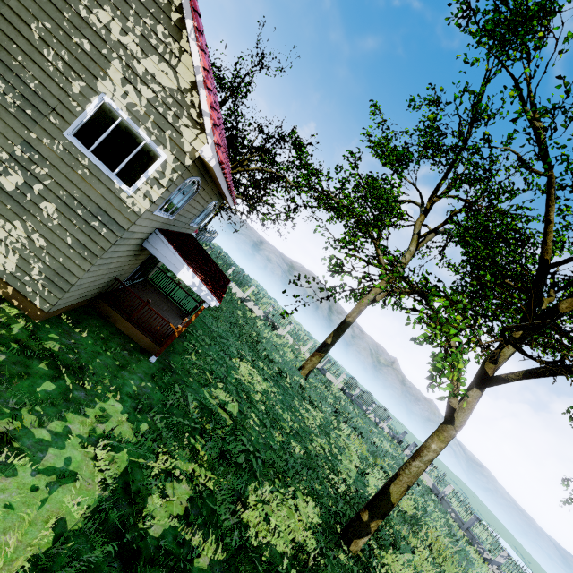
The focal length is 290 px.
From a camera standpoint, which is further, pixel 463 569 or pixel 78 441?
pixel 463 569

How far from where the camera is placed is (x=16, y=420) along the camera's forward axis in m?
5.32

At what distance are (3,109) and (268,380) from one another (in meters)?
16.4

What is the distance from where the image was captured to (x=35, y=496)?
466 cm

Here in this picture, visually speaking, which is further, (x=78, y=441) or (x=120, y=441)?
(x=120, y=441)

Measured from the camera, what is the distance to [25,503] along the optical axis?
4.50m

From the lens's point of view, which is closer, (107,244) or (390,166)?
(107,244)

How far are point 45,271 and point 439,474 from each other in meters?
61.9

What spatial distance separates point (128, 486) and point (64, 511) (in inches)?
56.1

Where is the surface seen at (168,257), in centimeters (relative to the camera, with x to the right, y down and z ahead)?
(-395, -98, 960)

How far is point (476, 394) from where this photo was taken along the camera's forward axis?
11.1m

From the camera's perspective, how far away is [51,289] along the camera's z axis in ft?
24.3

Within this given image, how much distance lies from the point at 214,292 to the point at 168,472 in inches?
215

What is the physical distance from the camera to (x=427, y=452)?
10.9 metres

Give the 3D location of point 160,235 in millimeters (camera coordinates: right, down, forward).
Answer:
(-4151, -1669, 9453)

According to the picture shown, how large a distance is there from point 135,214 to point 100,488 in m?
6.07

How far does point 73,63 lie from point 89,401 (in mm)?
8027

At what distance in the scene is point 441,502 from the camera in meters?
29.5

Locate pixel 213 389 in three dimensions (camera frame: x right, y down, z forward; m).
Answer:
(-3.01, 4.27, 11.82)

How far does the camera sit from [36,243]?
7219 millimetres

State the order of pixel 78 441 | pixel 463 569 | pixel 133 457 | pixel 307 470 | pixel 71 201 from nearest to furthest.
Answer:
pixel 78 441 → pixel 133 457 → pixel 71 201 → pixel 307 470 → pixel 463 569

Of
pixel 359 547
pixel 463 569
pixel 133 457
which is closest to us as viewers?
pixel 133 457

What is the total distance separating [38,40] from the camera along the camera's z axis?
6598 millimetres
